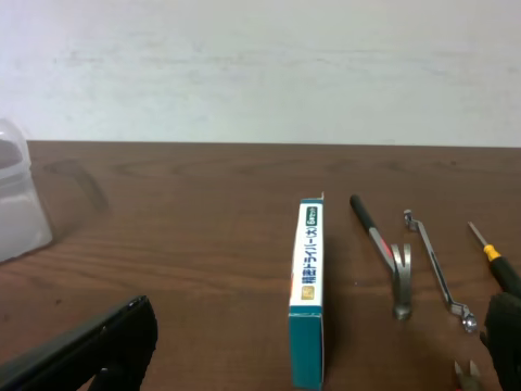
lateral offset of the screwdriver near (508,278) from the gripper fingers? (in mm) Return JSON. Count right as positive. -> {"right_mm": 176}
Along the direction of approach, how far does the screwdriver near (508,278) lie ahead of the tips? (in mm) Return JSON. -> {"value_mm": 188}
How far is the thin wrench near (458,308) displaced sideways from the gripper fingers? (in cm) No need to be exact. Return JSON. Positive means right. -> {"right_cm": 12}
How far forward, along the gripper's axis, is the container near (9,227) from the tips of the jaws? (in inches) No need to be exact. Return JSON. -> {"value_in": 9}
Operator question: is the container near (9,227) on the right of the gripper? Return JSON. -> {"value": false}
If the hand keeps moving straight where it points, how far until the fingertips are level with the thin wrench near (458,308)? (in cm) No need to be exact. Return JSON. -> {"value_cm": 17}
